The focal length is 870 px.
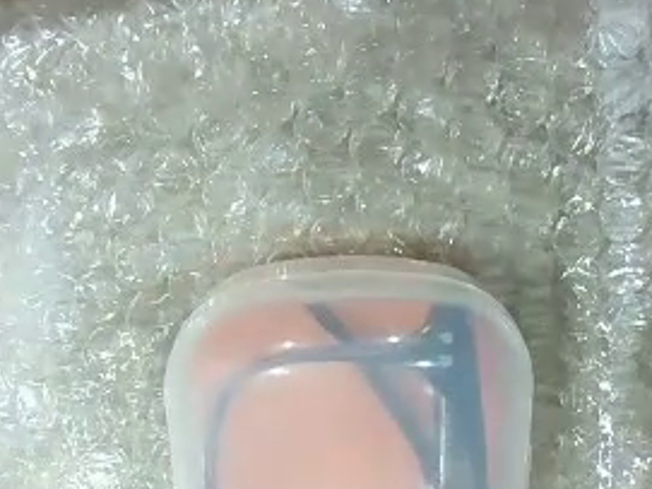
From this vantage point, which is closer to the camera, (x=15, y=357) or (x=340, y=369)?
(x=340, y=369)

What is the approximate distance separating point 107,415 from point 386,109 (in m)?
0.078

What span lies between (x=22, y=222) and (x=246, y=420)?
0.179 ft

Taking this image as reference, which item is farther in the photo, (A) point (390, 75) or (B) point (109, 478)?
(B) point (109, 478)

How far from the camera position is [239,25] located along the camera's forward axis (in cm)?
14.1

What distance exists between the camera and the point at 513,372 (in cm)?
13.8

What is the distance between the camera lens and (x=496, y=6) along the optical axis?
0.136 metres

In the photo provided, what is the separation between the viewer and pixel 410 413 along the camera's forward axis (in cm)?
13.8

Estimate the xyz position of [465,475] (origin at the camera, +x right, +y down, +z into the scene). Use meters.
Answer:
(0.023, 0.038, 0.140)

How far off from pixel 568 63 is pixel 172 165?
6.9cm

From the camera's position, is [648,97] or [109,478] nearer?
[648,97]

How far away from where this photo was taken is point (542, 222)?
0.470 feet

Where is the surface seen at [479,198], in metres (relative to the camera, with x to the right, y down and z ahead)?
(0.026, -0.008, 0.145)

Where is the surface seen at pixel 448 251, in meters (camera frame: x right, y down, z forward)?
(0.021, 0.001, 0.148)

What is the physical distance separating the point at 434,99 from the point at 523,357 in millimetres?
45

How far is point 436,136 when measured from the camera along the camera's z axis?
0.144m

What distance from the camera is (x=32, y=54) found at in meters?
0.143

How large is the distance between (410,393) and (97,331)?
0.060 m

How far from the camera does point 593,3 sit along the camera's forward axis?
0.133 metres

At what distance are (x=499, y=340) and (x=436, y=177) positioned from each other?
0.030 meters

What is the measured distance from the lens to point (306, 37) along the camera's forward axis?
14.1 centimetres
